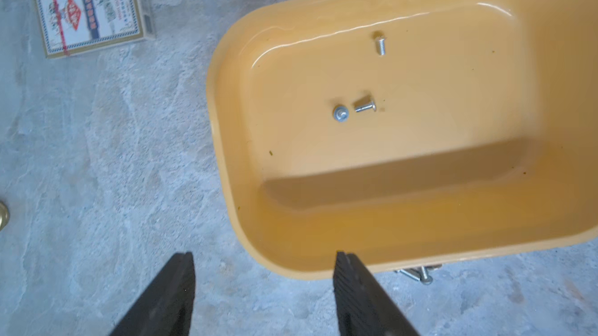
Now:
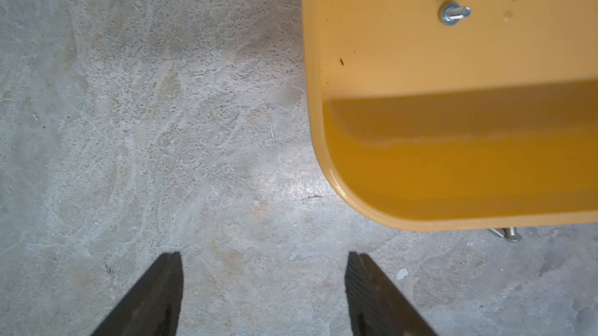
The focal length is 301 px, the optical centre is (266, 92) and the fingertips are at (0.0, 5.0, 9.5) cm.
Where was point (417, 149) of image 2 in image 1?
[333, 213]
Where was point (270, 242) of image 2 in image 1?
[237, 296]
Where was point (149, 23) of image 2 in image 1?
[137, 137]
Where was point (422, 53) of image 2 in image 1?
[327, 142]
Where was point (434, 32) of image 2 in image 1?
[332, 127]
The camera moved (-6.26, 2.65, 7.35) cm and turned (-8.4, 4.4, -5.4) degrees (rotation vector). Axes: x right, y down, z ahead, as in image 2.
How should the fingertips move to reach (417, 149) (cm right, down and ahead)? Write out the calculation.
In image 1: (333, 213)
Lens distortion: small
Without the rotation = (333, 213) rotated by (8.4, -4.4, 5.4) degrees = (298, 167)
Parallax in x = 298 − 417 = -119 px
Pixels from centre = 298 − 266 = 32 px
Depth = (focal length × move right − pixels from centre × move ahead) ÷ parallax = (301 × (-6.26) − 32 × 7.35) ÷ (-119) = (-1884.26 − 235.2) ÷ (-119) = -2119.46 ÷ (-119) = 17.8 cm
Right of the camera ≈ 8.9 cm
Down from the camera ≈ 3.1 cm
From the fingertips = (right, down, depth) − fingertips = (8.9, 3.1, 17.8) − (0.0, 5.0, 9.5) = (8.9, -1.9, 8.3) cm
Between the fingers? no
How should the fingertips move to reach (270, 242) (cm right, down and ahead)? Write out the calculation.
In image 1: (237, 296)
Lens distortion: small
Without the rotation = (237, 296) rotated by (8.4, -4.4, 5.4) degrees = (201, 235)
Parallax in x = 201 − 270 = -69 px
Pixels from centre = 201 − 266 = -65 px
Depth = (focal length × move right − pixels from centre × move ahead) ÷ parallax = (301 × (-6.26) − (-65) × 7.35) ÷ (-69) = (-1884.26 − (-477.75)) ÷ (-69) = -1406.51 ÷ (-69) = 20.4 cm
Right of the camera ≈ 0.3 cm
Down from the camera ≈ 9.4 cm
From the fingertips = (right, down, depth) − fingertips = (0.3, 9.4, 20.4) − (0.0, 5.0, 9.5) = (0.3, 4.4, 10.9) cm
Between the fingers? no
